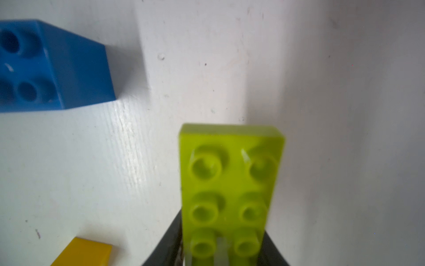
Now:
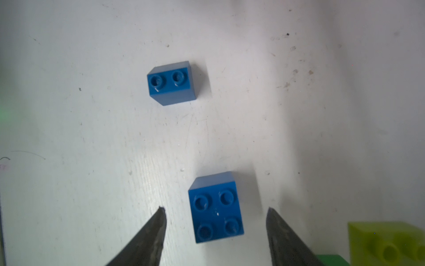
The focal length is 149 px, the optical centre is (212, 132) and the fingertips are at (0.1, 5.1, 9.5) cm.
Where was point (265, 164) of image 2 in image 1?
[159, 43]
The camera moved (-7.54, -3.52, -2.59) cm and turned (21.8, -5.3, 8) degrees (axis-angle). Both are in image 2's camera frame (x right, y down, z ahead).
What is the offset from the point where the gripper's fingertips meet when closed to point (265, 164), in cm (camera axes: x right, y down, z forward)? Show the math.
Match in image 1: (159, 43)
Lens distortion: small
Without the rotation = (159, 43) rotated by (-21.8, 5.3, -8) degrees = (173, 115)
Shift in x = 173 - 265 = -92 px
Pixels from centre = 173 - 212 = -39 px
Depth = (focal length × move right - pixels from centre × move ahead) / shift = (149 × (-7.54) - (-39) × (-2.59)) / (-92) = (-1123.46 - 101.01) / (-92) = -1224.47 / (-92) = 13.3 cm
Right of the camera ≈ 4.7 cm
Down from the camera ≈ 2.6 cm
From the fingertips = (right, down, depth) - fingertips = (4.7, 2.6, 13.3) - (0.1, 5.1, 9.5) = (4.6, -2.5, 3.8) cm
Would closing now pinch that exact spot? no
